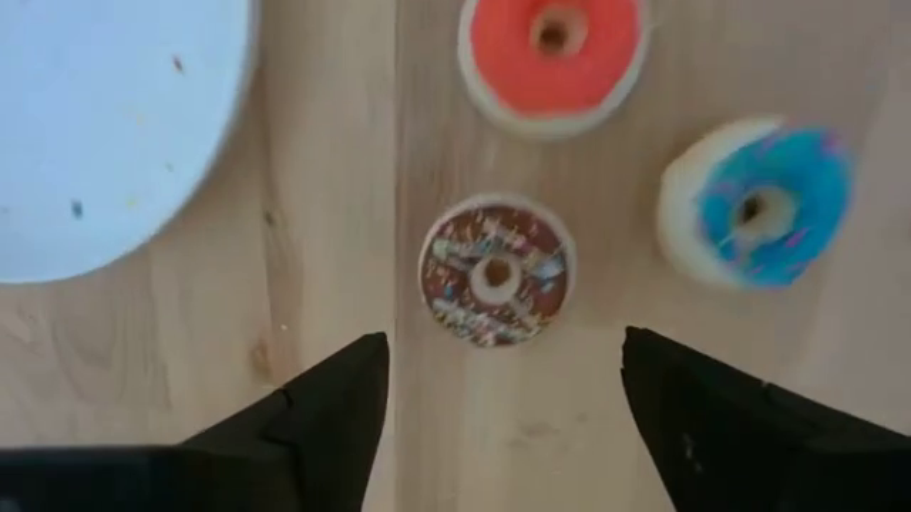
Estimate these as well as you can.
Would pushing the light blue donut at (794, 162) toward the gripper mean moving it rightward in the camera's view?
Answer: no
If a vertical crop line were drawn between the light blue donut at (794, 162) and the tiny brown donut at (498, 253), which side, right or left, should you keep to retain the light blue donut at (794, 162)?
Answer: right
